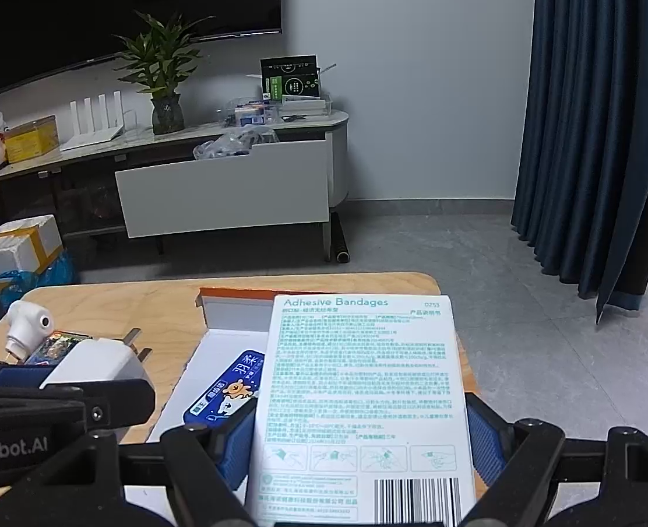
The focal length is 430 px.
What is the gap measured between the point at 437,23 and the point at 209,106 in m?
0.882

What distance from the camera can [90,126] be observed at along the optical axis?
143.4 cm

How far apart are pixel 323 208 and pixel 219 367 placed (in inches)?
34.42

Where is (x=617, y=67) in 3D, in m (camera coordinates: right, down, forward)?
(0.743, -0.533, 0.859)

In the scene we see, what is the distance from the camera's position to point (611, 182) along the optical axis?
97.4 cm

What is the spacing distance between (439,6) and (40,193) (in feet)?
5.000

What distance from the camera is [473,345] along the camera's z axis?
1.003 meters

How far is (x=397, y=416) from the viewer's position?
0.386ft

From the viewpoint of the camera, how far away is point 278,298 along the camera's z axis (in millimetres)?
154

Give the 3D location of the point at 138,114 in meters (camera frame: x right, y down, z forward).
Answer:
(-0.703, -0.571, 1.478)

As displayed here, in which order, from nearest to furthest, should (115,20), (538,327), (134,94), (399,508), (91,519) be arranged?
(91,519)
(399,508)
(538,327)
(115,20)
(134,94)

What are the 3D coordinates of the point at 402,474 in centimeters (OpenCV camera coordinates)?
(2.0, 5.6, 10.5)

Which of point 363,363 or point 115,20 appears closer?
point 363,363

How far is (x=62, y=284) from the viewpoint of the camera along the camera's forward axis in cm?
124.4

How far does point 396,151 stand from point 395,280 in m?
1.201

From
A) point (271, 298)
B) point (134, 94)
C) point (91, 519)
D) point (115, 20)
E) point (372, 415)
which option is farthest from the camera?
point (134, 94)

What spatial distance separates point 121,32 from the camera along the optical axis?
1.279 metres

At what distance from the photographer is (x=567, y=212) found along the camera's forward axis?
1183 mm

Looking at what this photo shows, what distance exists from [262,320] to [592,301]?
1.126 meters

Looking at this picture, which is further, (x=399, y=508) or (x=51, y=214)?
(x=51, y=214)

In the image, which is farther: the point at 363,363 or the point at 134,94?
the point at 134,94

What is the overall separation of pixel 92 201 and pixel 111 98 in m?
0.420

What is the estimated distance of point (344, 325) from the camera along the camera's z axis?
0.143 m
